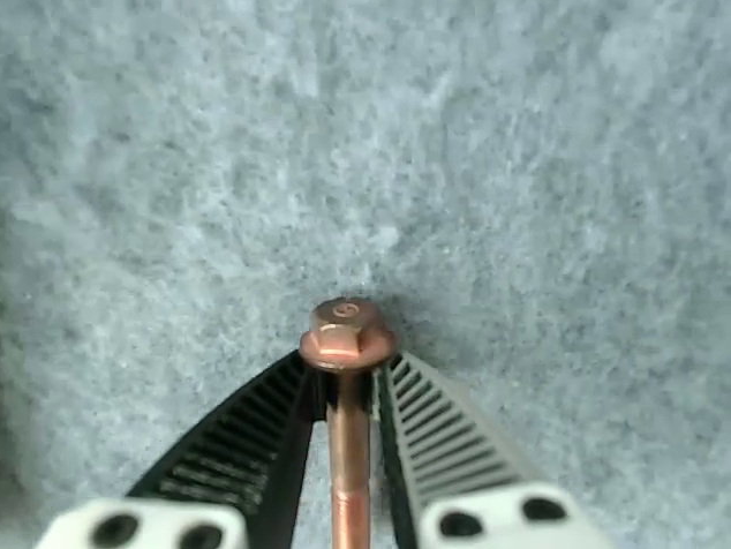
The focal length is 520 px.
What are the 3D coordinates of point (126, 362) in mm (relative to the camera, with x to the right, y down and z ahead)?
(-61, 22, 132)

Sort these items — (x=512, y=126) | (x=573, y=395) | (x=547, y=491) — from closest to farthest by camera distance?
(x=547, y=491) → (x=512, y=126) → (x=573, y=395)

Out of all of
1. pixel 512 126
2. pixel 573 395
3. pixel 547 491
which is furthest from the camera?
pixel 573 395

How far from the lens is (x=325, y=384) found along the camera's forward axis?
116mm

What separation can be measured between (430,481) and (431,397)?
0.070 ft

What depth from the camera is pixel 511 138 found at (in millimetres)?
103

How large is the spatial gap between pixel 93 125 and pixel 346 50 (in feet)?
0.182

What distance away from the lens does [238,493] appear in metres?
0.082

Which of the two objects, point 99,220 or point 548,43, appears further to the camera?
point 99,220

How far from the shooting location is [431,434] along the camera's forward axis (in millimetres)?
94

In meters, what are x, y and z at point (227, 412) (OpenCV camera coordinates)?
(-0.026, 0.026, 0.100)

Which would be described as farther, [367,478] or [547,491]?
[367,478]

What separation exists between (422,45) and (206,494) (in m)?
0.086

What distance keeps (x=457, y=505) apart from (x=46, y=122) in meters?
0.109

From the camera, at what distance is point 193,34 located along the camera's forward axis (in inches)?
3.97

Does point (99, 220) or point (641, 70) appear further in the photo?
point (99, 220)

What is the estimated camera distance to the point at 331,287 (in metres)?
0.119

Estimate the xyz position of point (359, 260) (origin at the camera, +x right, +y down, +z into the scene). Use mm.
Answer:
(-1, -3, 115)

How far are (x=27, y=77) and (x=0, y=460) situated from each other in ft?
0.361

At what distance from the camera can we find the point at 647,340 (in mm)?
116

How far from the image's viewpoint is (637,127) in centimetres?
10.0

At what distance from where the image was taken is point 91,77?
0.106 metres

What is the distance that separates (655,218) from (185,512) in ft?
0.331
